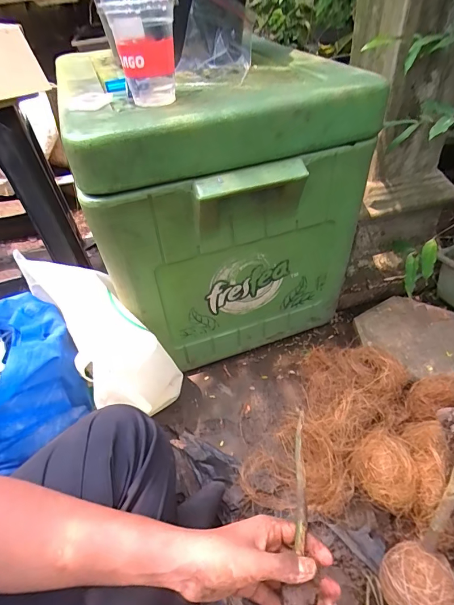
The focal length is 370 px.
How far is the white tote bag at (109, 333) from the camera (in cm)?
61.9
